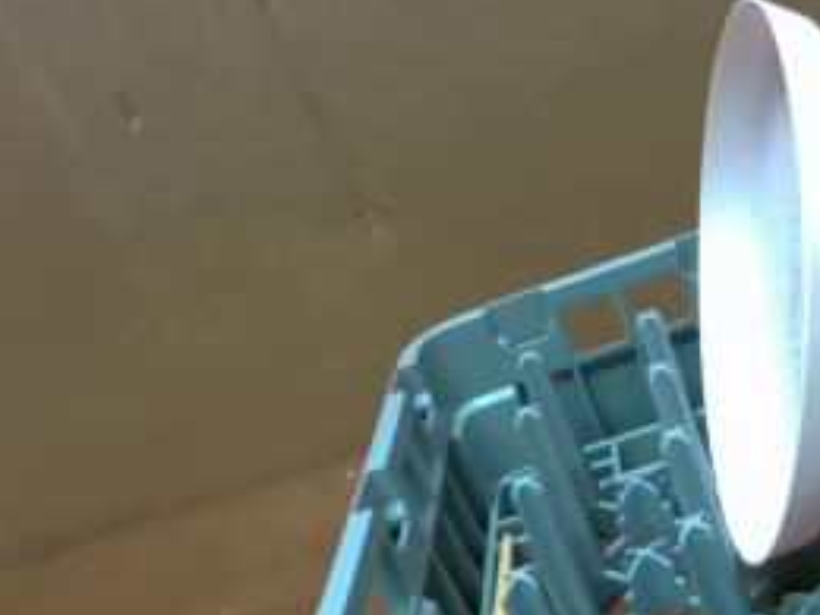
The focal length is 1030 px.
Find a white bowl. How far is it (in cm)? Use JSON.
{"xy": [761, 197], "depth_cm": 38.8}
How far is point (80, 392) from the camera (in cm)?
65.6
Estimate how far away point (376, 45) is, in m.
0.550
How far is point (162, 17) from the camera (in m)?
0.548
